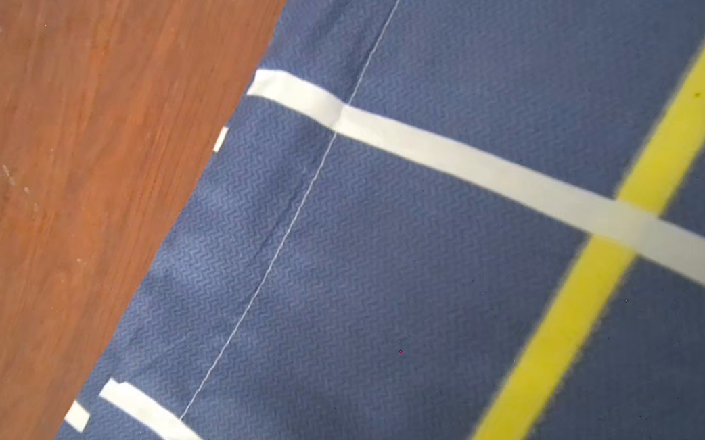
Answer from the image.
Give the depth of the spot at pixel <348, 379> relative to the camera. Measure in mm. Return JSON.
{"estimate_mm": 124}

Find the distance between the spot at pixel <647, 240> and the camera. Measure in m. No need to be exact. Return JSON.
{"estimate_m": 0.12}

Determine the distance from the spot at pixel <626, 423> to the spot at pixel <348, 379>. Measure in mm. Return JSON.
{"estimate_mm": 60}

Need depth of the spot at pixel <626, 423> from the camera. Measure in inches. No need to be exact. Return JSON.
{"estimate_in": 4}

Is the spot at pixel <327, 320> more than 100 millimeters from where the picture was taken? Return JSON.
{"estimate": true}

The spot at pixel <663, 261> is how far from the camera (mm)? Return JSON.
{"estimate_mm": 118}

